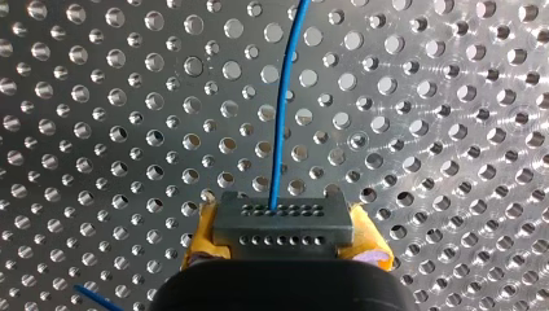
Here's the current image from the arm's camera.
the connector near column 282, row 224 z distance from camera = 4.8 inches
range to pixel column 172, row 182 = 8.7 inches
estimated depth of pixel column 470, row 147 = 8.2 inches
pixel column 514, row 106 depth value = 7.9 inches
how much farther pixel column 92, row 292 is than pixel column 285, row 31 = 2.0 inches
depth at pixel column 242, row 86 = 8.0 inches
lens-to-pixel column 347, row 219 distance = 4.8 inches
